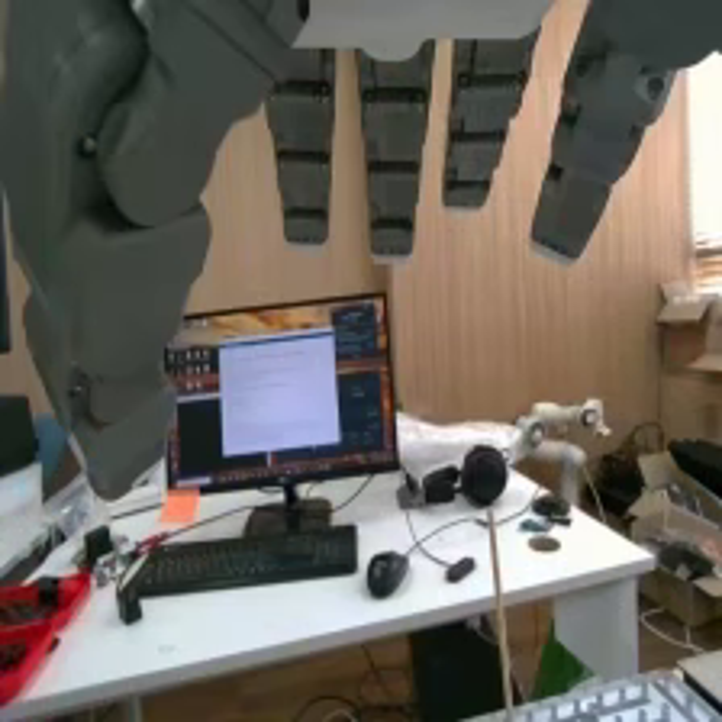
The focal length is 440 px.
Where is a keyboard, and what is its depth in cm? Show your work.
Location: (191, 568)
Edges: (135, 574), (356, 549)
Span in the image = sqrt((356 - 135)^2 + (574 - 549)^2) = 222 px
True span ≈ 43.8 cm
Distance = focal length * true span / span in the image = 440 * 43.8 / 222 = 86.8 cm
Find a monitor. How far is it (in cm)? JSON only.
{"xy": [285, 398], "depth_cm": 104.4}
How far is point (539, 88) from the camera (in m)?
2.865
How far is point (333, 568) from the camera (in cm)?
82.9
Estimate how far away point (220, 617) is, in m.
0.738
